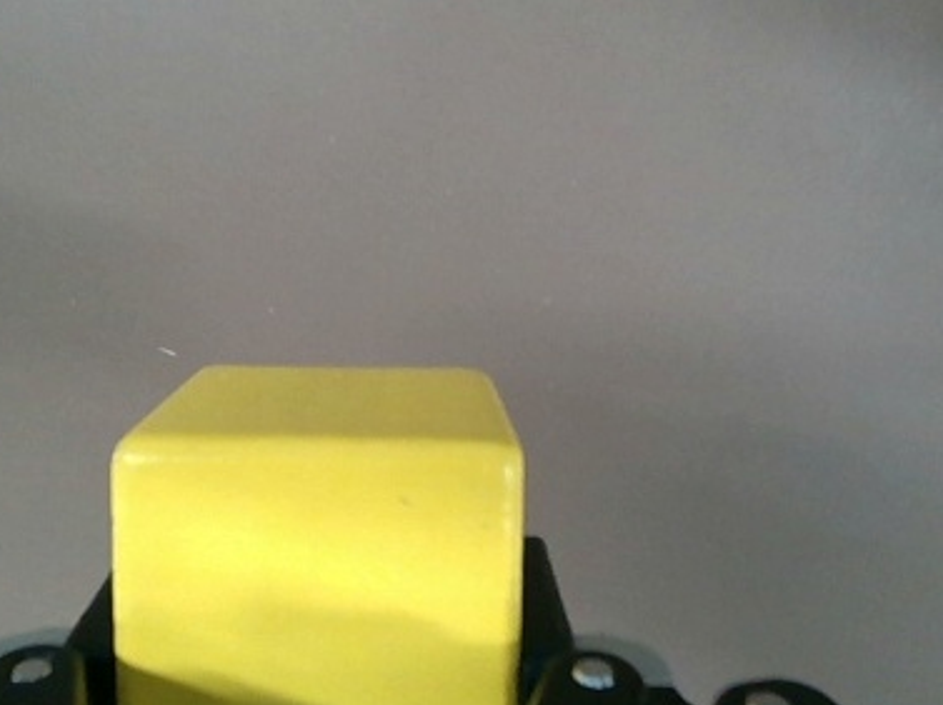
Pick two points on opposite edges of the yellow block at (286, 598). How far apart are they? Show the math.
Physical size ≈ 5.0 cm
Edges: (116, 598), (519, 598)
Size in the image = 519 - 116 = 403 px
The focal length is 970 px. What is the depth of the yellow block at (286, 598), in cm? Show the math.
Distance = focal length · physical size / size in the image = 970 · 5.0 / 403 = 12.0 cm
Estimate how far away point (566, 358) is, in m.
0.35
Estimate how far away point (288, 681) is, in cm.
12.0
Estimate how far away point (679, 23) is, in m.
0.33
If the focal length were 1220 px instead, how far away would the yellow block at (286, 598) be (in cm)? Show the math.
Distance = focal length · physical size / size in the image = 1220 · 5.0 / 403 = 15.1 cm
